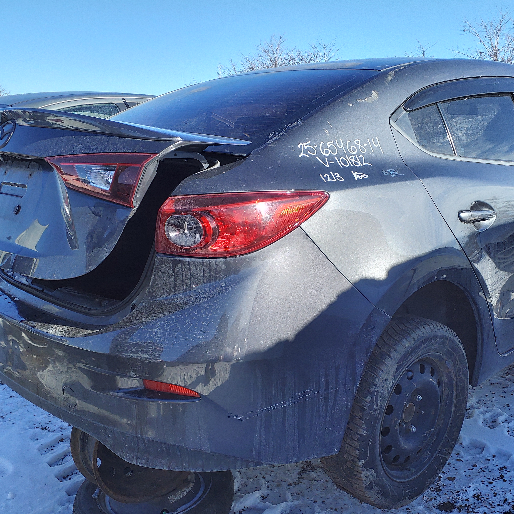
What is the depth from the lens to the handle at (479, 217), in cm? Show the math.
Opposite edges: (458, 217), (495, 215)
True size parallel to the image plane: about 12.6 cm
Size in the image = sqrt((495 - 458)^2 + (217 - 215)^2) = 37 px
Focal length: about 560 px
Depth = focal length * true size / size in the image = 560 * 12.6 / 37 = 190.7 cm
